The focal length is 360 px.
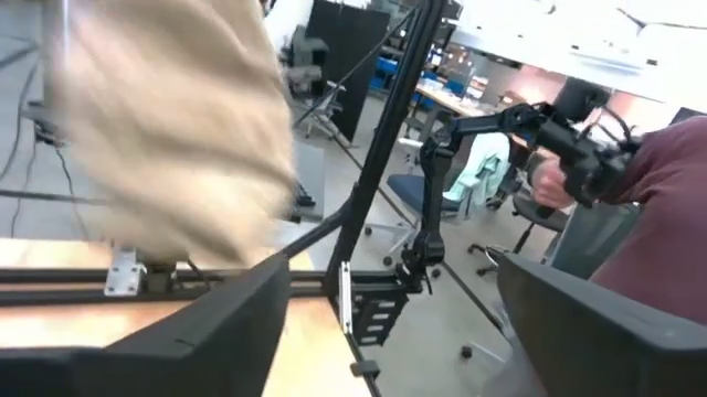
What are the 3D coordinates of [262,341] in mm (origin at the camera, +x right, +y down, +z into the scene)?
(-22, 33, 85)

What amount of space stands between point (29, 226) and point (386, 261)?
207.2 cm

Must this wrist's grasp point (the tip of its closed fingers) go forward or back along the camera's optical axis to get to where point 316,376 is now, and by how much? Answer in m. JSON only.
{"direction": "forward", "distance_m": 0.532}

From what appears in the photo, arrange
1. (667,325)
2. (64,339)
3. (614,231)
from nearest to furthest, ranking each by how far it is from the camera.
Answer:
(667,325)
(64,339)
(614,231)

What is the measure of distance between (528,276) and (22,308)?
30.38 inches

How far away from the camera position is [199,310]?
7.1cm

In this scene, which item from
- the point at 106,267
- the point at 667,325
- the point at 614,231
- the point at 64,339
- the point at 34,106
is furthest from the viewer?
the point at 614,231

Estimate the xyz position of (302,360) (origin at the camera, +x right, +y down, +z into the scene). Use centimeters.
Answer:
(-10.1, 29.4, 66.3)

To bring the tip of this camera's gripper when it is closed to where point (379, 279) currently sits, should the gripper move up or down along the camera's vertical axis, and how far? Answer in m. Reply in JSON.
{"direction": "down", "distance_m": 0.185}

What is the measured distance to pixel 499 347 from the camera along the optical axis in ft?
7.133

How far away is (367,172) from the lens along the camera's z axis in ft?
2.358

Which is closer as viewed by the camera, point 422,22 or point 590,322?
point 590,322

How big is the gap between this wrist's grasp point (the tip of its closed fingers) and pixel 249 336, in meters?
0.047

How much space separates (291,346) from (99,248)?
44.6 centimetres

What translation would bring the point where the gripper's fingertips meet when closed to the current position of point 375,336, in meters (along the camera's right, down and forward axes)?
(0.040, 0.348, 0.862)

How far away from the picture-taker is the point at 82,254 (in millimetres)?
705

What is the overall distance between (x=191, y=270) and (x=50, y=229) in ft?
5.503

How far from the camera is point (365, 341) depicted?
0.964 m

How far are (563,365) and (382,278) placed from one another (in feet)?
2.924

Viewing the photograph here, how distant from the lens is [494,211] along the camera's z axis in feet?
14.156

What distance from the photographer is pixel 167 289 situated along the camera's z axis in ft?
2.231

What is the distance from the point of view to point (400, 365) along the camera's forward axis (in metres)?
1.814

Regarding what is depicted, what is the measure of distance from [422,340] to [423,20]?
71.59 inches

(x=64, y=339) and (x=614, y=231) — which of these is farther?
(x=614, y=231)

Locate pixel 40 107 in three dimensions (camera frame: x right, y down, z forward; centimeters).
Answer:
(-78.6, -23.6, 88.1)

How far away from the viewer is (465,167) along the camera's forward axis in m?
2.548

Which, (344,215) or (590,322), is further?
(344,215)
